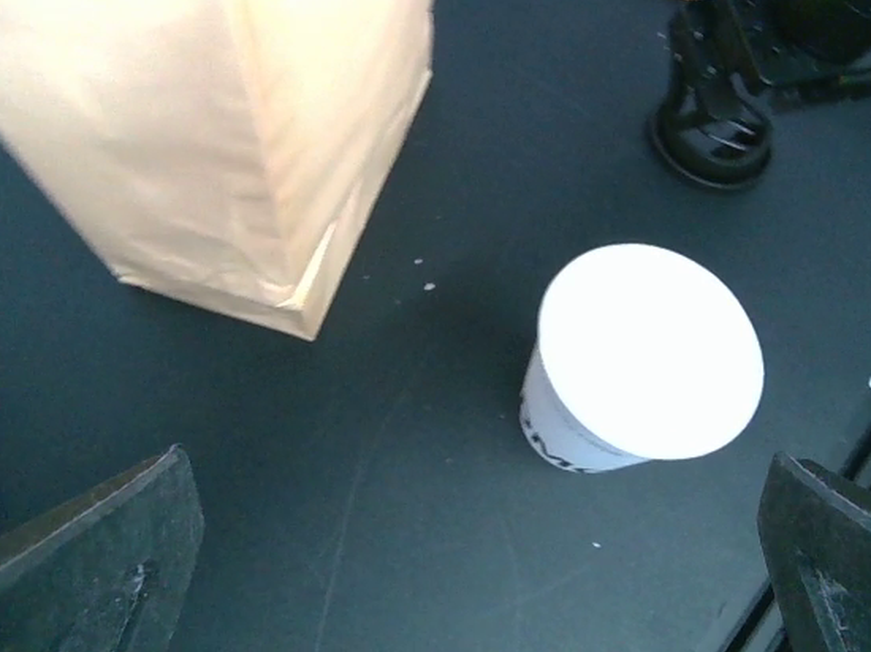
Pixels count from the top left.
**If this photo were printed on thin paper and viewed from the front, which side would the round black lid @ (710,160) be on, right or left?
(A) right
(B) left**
(A) right

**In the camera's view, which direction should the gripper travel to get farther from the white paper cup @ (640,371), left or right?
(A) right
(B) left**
(B) left

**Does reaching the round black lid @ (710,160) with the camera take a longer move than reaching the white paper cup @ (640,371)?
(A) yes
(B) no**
(A) yes

